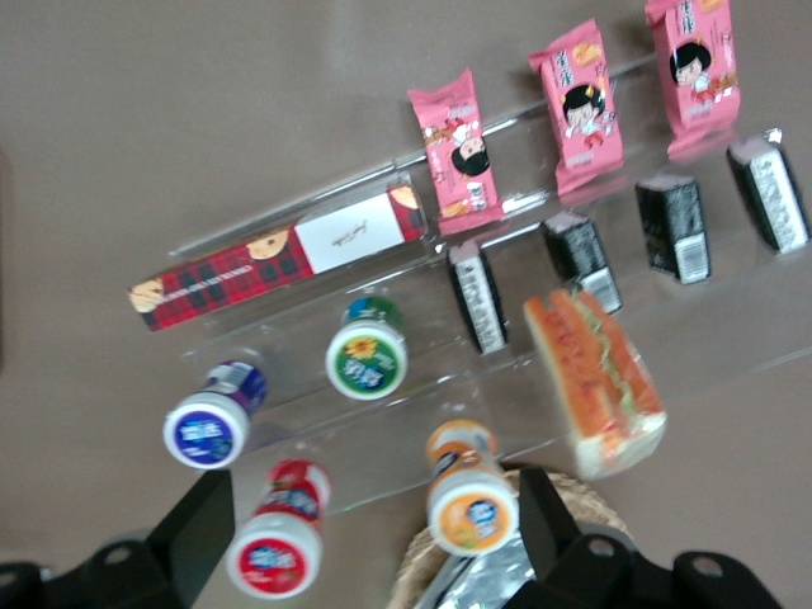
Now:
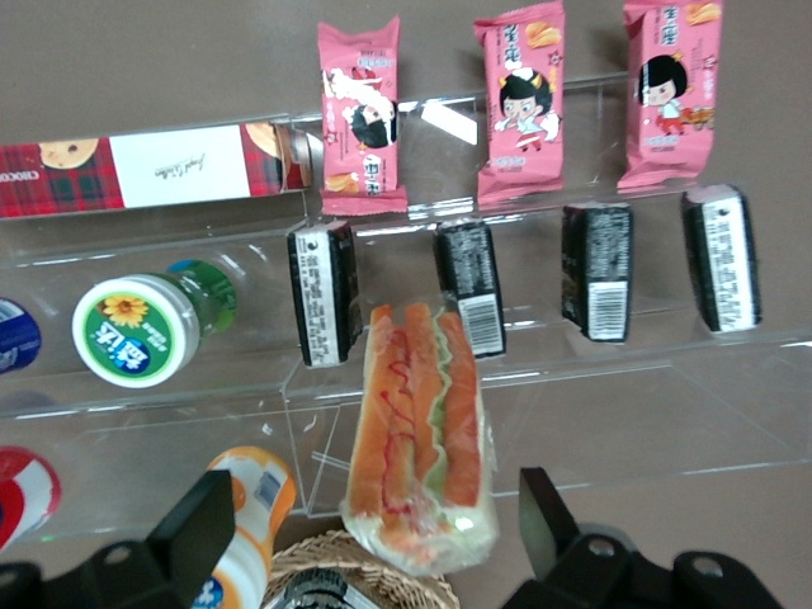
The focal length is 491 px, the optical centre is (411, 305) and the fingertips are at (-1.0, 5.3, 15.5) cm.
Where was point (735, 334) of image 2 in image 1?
[793, 253]
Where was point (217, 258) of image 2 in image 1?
[380, 292]
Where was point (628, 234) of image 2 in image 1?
[697, 199]
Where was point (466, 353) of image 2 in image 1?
[608, 317]
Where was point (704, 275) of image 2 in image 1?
[760, 215]
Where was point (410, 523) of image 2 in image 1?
[617, 435]
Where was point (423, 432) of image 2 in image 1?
[603, 377]
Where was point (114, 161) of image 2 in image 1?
[301, 243]
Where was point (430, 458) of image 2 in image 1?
[616, 392]
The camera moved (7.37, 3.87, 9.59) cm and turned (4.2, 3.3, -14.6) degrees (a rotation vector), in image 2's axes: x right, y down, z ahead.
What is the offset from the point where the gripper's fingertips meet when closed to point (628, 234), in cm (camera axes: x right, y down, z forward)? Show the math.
Match in image 1: (697, 199)
Lens distortion: small
With the camera's turn undone = (697, 199) rotated by (-4.2, -3.3, 14.6) degrees = (671, 307)
Disparity in y = 307 − 234 = 73 px
Pixels from centre = 307 − 305 = 2 px
Depth = (focal length × move down − pixels from centre × move ahead) ÷ disparity = (491 × 3.87 − 2 × 9.59) ÷ 73 = (1900.17 − 19.18) ÷ 73 = 1880.99 ÷ 73 = 25.8 cm
Right of the camera = (x − centre x) × depth ÷ focal length = (628 − 411) × 25.8 ÷ 491 = 11.4 cm
Down from the camera = (y − centre y) × depth ÷ focal length = (234 − 305) × 25.8 ÷ 491 = -3.7 cm
From the fingertips = (right, down, depth) − fingertips = (11.4, -3.7, 25.8) − (-1.0, 5.3, 15.5) = (12.4, -9.0, 10.3) cm
Is that point where the fingertips would close? no
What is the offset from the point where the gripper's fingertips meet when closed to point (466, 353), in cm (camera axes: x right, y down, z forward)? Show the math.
Match in image 1: (608, 317)
Lens distortion: small
With the camera's turn undone = (608, 317) rotated by (-4.2, -3.3, 14.6) degrees = (564, 397)
Disparity in x = 564 − 466 = 98 px
Pixels from centre = 564 − 411 = 153 px
Depth = (focal length × move right − pixels from centre × move ahead) ÷ disparity = (491 × 7.37 − 153 × 9.59) ÷ 98 = (3618.67 − 1467.27) ÷ 98 = 2151.4 ÷ 98 = 22.0 cm
Right of the camera = (x − centre x) × depth ÷ focal length = (466 − 411) × 22.0 ÷ 491 = 2.5 cm
Down from the camera = (y − centre y) × depth ÷ focal length = (353 − 305) × 22.0 ÷ 491 = 2.2 cm
From the fingertips = (right, down, depth) − fingertips = (2.5, 2.2, 22.0) − (-1.0, 5.3, 15.5) = (3.5, -3.1, 6.5) cm
Is that point where the fingertips would close? no
